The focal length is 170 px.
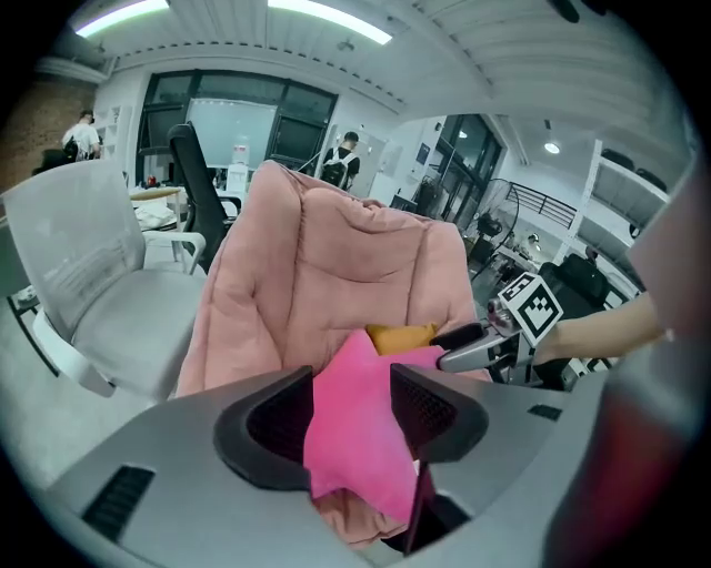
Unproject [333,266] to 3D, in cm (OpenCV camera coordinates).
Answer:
(-4.1, -5.0, 42.6)

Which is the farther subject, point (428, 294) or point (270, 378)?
point (428, 294)

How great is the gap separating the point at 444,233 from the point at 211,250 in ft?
2.78

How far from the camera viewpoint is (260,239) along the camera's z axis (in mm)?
284

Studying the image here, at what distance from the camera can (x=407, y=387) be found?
7.5cm

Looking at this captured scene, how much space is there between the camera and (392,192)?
3009 mm

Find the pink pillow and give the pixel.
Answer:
[356,438]

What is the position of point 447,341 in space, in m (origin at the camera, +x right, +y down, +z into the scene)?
(0.174, 0.099, 0.267)

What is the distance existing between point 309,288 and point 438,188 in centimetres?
459.3

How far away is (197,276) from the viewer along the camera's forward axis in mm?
547

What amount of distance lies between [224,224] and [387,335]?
2.120ft

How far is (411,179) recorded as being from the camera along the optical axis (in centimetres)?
331.8

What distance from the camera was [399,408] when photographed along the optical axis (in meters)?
0.08

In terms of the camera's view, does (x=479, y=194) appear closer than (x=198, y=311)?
No

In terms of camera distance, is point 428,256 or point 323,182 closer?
point 323,182

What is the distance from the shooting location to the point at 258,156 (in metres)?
2.31

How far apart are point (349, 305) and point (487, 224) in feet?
4.71

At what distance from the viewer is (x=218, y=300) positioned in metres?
0.22
